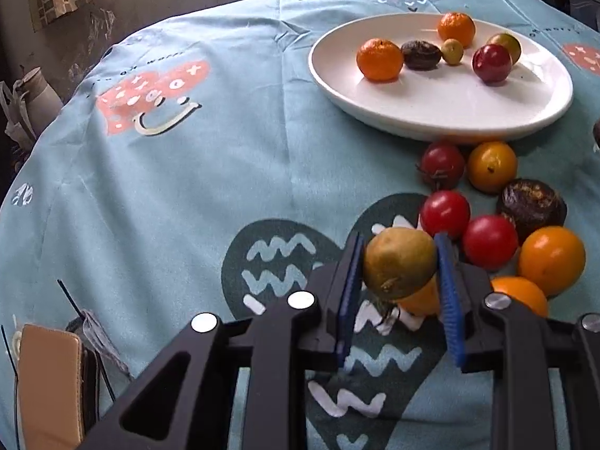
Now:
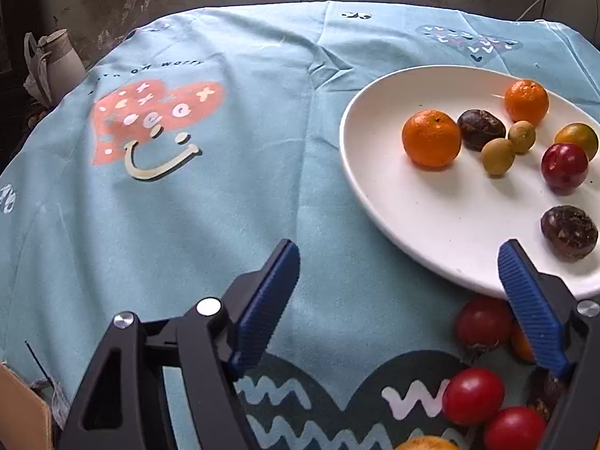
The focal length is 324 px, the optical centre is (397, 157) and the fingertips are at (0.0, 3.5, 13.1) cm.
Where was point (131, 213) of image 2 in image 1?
[148, 158]
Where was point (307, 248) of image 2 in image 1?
[296, 144]
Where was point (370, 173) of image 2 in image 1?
[336, 86]
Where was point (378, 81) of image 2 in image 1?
[333, 31]
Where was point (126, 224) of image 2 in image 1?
[145, 166]
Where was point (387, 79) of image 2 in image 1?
[339, 29]
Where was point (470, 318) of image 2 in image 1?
[428, 156]
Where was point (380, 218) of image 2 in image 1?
[352, 103]
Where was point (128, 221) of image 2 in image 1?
[146, 164]
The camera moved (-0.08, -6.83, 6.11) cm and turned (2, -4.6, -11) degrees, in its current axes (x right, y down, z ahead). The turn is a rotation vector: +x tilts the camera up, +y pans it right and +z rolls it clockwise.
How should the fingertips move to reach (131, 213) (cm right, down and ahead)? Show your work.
Same point in image 1: (148, 158)
Lens distortion: too large to triangulate
Depth ≈ 16.5 cm
Right of the camera ≈ -18.4 cm
Down from the camera ≈ 3.9 cm
From the fingertips = (right, down, depth) - fingertips = (-18.4, 3.9, 16.5) - (0.0, 3.5, 13.1) = (-18.4, 0.4, 3.4) cm
Would closing now pinch that exact spot? no
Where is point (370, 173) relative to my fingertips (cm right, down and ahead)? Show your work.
Same point in image 1: (336, 86)
Lens distortion: small
Corrected for the turn = (336, 86) rotated by (-2, 4.6, 11) degrees = (376, 91)
Parallax in y = 91 - 173 = -82 px
Pixels from centre = 91 - 157 = -66 px
Depth = (focal length · move down - pixels from centre · move ahead) / parallax = (324 · (-6.83) - (-66) · 6.11) / (-82) = (-2212.92 - (-403.26)) / (-82) = -1809.66 / (-82) = 22.1 cm
Right of the camera = (x - centre x) · depth / focal length = (370 - 397) · 22.1 / 324 = -1.8 cm
Down from the camera = (y - centre y) · depth / focal length = (173 - 157) · 22.1 / 324 = 1.1 cm
From the fingertips = (right, down, depth) - fingertips = (-1.8, 1.1, 22.1) - (0.0, 3.5, 13.1) = (-1.8, -2.4, 9.0) cm
Would closing now pinch that exact spot? no
